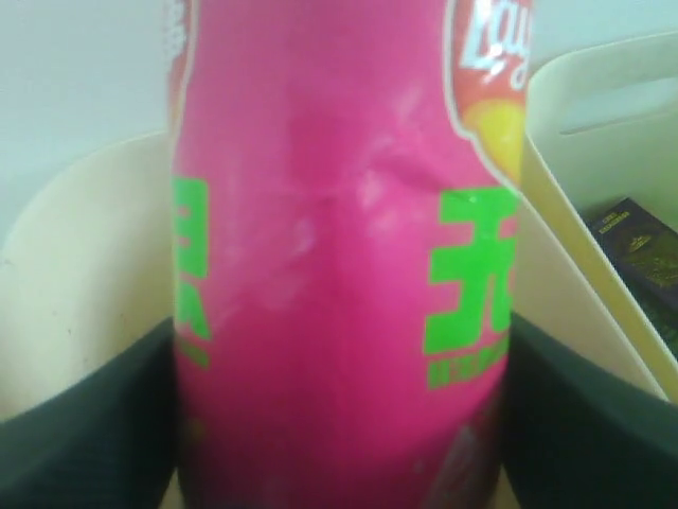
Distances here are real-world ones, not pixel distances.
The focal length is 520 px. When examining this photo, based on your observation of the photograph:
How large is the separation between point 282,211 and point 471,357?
0.132 feet

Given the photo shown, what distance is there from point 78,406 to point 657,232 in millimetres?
314

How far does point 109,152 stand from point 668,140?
29.9cm

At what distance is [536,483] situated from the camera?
92mm

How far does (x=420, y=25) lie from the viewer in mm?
71

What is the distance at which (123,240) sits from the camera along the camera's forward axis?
23.2 cm

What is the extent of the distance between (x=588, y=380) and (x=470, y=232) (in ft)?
0.103

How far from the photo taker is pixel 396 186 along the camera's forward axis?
7.4 cm

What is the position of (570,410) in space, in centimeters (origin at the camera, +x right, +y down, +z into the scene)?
(3.5, 2.7, 8.0)

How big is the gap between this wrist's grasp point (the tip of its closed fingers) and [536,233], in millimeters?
106

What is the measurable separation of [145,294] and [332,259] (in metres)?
0.201

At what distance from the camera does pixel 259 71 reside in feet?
0.231

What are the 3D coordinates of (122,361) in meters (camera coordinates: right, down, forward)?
(-0.038, 0.023, 0.092)

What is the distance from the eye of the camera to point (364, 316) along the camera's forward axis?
0.075 metres

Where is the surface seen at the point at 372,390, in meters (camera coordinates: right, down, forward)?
(0.005, 0.023, 0.077)

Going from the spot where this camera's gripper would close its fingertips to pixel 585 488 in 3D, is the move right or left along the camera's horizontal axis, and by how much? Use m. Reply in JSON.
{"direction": "right", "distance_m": 0.034}

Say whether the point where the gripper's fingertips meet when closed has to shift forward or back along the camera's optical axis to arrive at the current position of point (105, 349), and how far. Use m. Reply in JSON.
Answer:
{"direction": "forward", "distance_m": 0.093}

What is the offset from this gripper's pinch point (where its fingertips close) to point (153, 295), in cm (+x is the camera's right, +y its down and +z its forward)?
(-9.1, -0.1, 13.5)

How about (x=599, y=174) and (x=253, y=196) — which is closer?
(x=253, y=196)

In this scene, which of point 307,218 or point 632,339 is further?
point 632,339

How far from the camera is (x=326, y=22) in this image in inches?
2.71

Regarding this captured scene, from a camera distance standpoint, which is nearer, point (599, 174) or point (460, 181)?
point (460, 181)

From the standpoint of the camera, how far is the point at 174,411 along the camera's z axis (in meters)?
0.103

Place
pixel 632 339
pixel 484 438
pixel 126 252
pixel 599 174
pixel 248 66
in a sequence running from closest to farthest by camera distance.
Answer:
1. pixel 248 66
2. pixel 484 438
3. pixel 632 339
4. pixel 126 252
5. pixel 599 174

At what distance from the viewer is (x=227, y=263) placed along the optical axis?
77 millimetres

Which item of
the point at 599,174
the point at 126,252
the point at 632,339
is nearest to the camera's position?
the point at 632,339

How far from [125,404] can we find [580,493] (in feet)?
0.230
